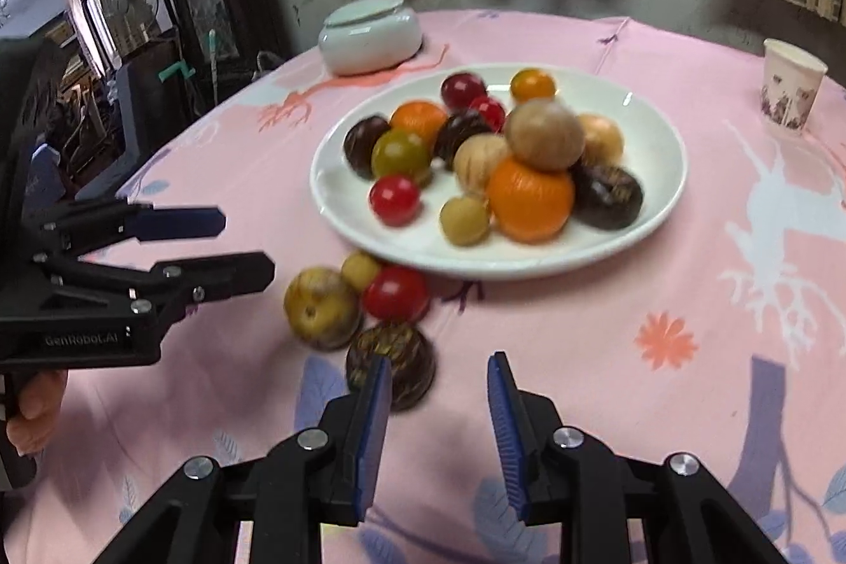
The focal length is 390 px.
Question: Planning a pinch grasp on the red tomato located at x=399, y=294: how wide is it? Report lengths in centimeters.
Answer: roughly 3.2 cm

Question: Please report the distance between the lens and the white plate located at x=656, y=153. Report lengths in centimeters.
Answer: Somewhere near 23.1 cm.

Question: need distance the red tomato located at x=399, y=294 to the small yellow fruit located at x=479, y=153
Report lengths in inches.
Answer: Roughly 3.8 in.

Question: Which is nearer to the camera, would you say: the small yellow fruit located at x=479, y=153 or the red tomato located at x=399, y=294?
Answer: The red tomato is closer to the camera.

